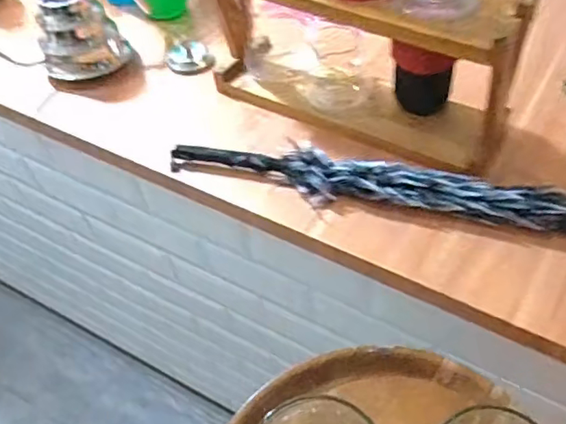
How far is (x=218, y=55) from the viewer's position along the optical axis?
39.91 inches

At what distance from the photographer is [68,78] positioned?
0.959 metres

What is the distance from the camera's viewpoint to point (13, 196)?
1.270 metres

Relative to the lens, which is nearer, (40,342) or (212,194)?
(212,194)

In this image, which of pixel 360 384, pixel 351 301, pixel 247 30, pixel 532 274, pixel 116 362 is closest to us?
pixel 360 384

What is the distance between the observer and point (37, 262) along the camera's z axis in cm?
147.6

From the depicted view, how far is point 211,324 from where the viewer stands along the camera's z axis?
3.817 feet

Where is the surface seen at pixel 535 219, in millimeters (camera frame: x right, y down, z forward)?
(310, 9, 636)

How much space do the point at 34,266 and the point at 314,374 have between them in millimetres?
1209

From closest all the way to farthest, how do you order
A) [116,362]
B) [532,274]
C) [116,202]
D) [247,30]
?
1. [532,274]
2. [247,30]
3. [116,202]
4. [116,362]

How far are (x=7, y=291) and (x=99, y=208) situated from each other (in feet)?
3.470

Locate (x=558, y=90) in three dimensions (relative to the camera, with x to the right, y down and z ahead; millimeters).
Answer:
(442, -195, 841)

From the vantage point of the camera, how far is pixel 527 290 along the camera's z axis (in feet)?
1.954

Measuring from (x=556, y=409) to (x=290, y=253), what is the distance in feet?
1.342

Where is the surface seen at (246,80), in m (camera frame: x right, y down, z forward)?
(-0.051, -0.204, 0.900)

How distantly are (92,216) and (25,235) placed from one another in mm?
440

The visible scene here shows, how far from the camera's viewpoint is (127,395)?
1590mm

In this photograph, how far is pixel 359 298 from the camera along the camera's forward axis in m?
0.743

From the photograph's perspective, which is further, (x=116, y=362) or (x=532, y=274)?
(x=116, y=362)

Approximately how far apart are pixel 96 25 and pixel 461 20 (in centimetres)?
58.0

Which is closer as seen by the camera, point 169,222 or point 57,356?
point 169,222

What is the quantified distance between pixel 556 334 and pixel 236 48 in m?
0.613

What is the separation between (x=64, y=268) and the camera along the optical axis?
1.426 meters
